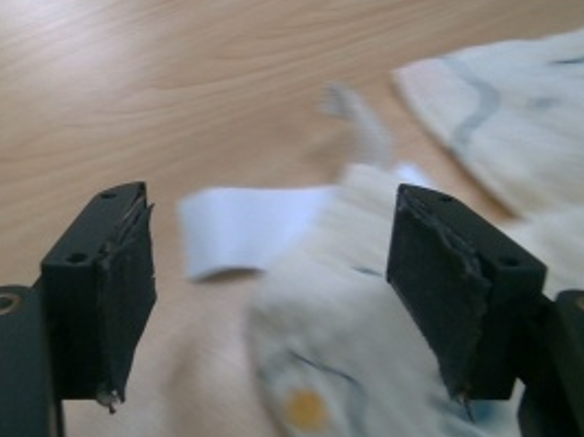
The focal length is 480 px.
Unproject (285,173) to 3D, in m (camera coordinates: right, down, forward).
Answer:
(-0.003, -0.016, 0.167)

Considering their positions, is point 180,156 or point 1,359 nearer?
point 1,359

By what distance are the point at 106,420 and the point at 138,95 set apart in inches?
4.73

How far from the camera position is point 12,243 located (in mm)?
146

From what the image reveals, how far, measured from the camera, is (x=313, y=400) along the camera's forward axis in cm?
12.9

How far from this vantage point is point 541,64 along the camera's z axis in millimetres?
201

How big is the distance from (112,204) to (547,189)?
0.144m

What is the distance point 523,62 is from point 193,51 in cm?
13.3

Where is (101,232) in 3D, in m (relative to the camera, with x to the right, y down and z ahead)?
(-0.034, 0.003, 0.081)

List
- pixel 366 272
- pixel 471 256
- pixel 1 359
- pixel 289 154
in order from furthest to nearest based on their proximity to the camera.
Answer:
1. pixel 289 154
2. pixel 366 272
3. pixel 471 256
4. pixel 1 359

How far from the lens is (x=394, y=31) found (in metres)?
0.208

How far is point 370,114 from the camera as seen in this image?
183 millimetres

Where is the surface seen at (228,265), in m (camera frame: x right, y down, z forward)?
(-0.020, 0.015, 0.147)

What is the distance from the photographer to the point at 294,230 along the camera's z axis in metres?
0.155

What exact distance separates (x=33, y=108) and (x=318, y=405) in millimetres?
150

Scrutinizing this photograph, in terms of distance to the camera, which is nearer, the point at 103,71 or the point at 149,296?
the point at 149,296

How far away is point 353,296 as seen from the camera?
5.72 inches

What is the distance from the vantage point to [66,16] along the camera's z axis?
20.5cm

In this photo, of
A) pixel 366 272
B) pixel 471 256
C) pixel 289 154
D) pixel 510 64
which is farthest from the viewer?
pixel 510 64

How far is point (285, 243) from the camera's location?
0.153m

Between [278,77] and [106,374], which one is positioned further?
[278,77]

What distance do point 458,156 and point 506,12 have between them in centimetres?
8.7

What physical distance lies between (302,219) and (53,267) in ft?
0.316
